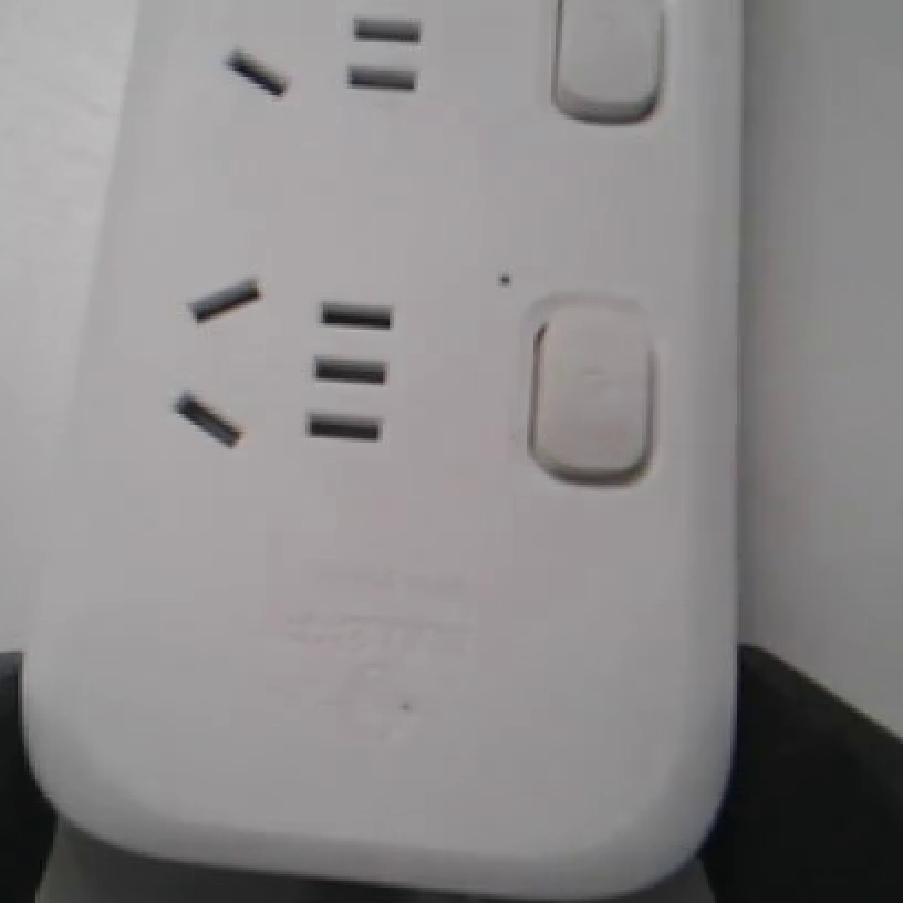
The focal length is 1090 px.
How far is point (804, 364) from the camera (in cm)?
14.7
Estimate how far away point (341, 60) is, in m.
0.127
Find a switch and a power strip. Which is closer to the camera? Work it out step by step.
Switch: pixel (609, 38), depth ~ 12.9 cm
Power strip: pixel (388, 609), depth ~ 10.6 cm
Comparison: 10.6 < 12.9
Closer: power strip
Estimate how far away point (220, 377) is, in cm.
11.5
